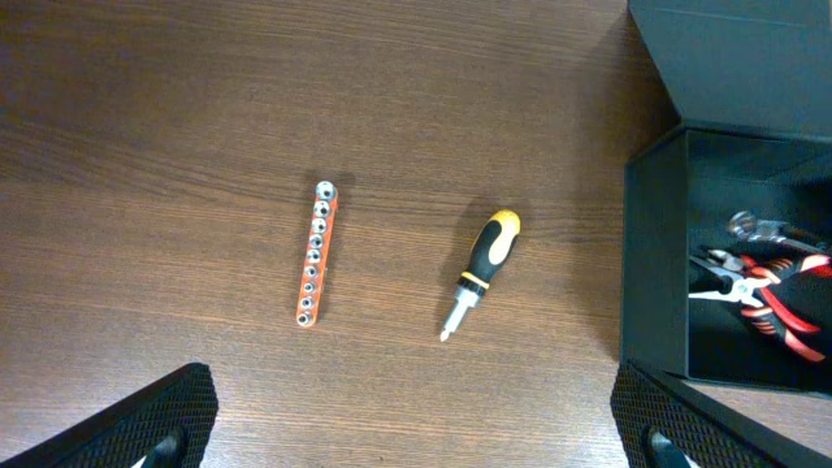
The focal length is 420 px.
Placing a thin print of this photo face up on a lightbox and looking down, which side would the pliers near (x=737, y=271) appear on: right or left?
Right
Sweeping the screwdriver near (x=495, y=241) farther from the pliers near (x=737, y=271): fingers go on which side of the screwdriver near (x=495, y=241), right or left, in the camera view?
Right
